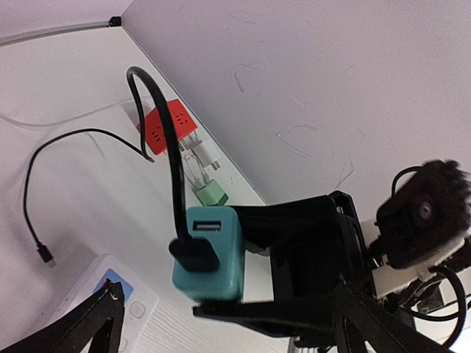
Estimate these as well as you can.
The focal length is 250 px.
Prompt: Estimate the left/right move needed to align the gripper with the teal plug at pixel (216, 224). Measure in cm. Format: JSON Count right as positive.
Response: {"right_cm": -0.5}

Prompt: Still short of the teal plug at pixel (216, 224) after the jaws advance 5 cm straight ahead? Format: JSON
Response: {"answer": false}

